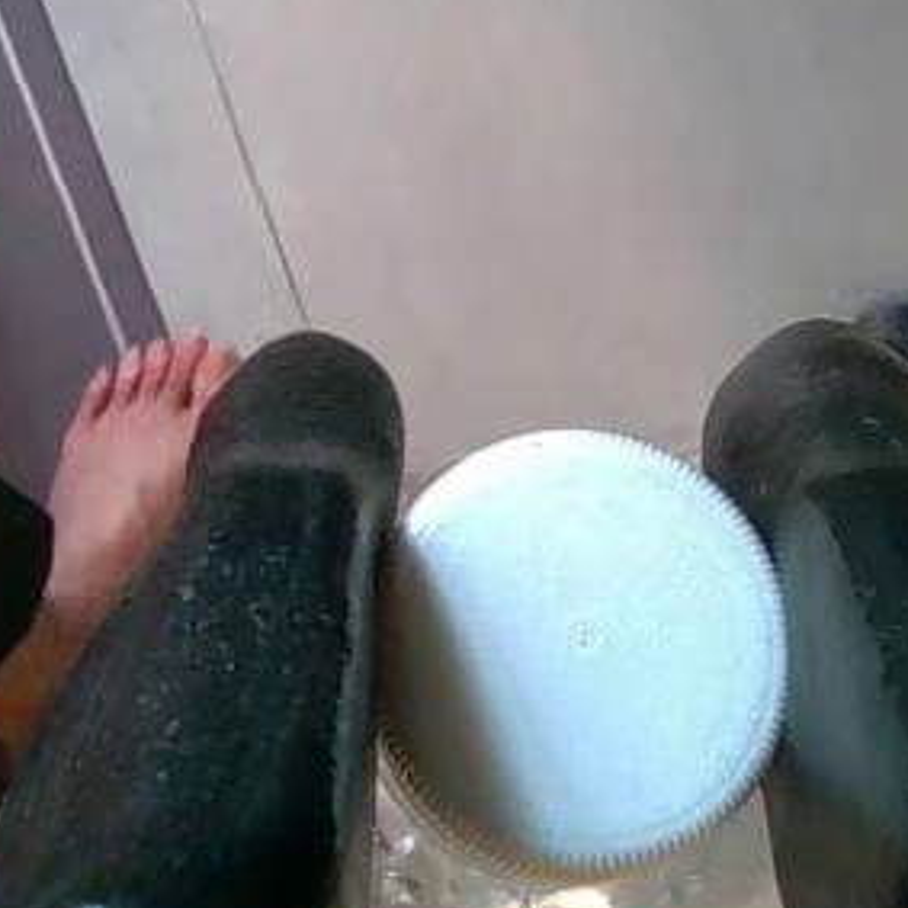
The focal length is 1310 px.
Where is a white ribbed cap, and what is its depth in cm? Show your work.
Location: (582, 630)
Opposite edges: (580, 431), (580, 871)
Apparent span = 871 - 431 = 440 px
Real span ≈ 2.7 cm
Distance from the camera = focal length × real span / apparent span = 1310 × 2.7 / 440 = 8.0 cm
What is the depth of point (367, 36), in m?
0.674
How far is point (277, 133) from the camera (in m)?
0.691
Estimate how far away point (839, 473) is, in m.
0.077
